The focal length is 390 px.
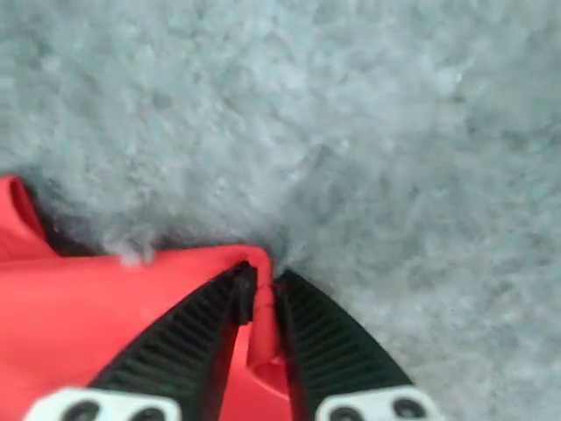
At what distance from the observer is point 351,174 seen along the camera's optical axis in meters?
0.092

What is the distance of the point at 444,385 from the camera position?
14.4 centimetres

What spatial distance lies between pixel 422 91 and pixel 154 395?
0.079m

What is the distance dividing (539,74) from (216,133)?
66mm

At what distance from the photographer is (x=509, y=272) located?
10.5cm

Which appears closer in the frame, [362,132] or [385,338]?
[362,132]

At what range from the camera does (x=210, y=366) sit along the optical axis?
0.292 ft

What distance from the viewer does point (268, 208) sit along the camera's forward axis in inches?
3.99

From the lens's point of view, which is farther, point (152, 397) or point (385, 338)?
point (385, 338)

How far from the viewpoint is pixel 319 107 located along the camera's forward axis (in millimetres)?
83

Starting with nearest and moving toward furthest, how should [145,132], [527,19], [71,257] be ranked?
[527,19] < [145,132] < [71,257]

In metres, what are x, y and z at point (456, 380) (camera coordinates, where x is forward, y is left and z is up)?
(0.141, -0.059, -0.060)

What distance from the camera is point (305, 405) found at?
7.8cm

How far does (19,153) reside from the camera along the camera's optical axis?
3.96 inches

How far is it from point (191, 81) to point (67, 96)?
3.0cm

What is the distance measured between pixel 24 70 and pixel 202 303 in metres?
0.069

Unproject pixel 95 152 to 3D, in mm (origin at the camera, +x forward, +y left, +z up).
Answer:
(97, 47, 14)

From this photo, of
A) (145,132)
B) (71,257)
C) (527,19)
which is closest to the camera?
(527,19)

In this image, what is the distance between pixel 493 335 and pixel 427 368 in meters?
0.028

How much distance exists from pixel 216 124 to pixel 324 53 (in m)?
0.028

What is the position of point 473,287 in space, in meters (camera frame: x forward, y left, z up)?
(0.110, -0.051, -0.021)

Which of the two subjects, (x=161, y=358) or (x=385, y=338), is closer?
(x=161, y=358)

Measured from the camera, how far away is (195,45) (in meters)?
0.078
